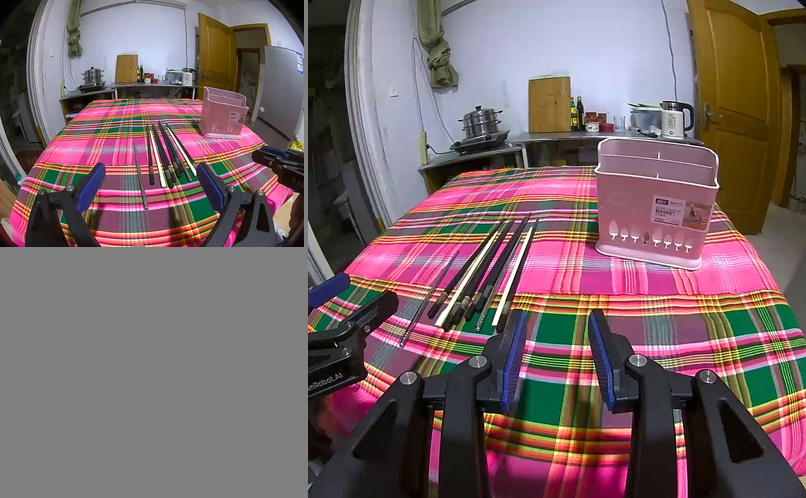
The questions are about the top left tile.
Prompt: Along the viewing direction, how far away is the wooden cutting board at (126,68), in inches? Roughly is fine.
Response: Its depth is about 59 in.

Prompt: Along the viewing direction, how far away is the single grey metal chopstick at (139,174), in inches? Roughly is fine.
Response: Its depth is about 8 in.

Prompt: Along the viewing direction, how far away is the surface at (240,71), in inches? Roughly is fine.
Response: Its depth is about 91 in.

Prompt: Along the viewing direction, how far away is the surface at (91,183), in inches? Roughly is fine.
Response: Its depth is about 3 in.

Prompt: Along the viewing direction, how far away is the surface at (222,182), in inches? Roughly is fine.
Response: Its depth is about 3 in.

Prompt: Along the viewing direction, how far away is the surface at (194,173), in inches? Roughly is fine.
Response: Its depth is about 8 in.

